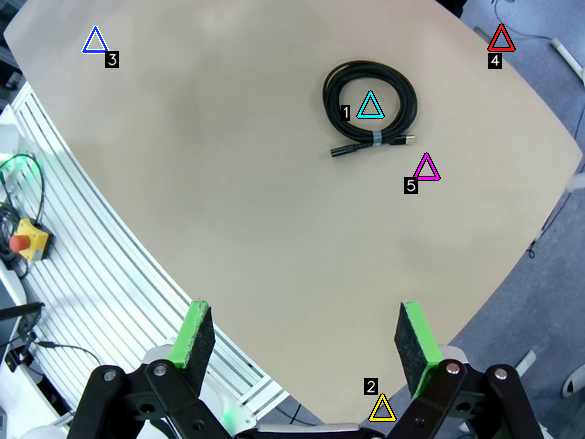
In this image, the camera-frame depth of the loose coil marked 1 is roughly 16.7in.
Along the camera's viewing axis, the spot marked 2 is 51.8in out.
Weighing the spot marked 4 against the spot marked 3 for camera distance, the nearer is the spot marked 3.
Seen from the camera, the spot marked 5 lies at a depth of 16.4in.
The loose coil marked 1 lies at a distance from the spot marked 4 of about 58.1in.
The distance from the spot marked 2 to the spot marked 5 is 50.6in.
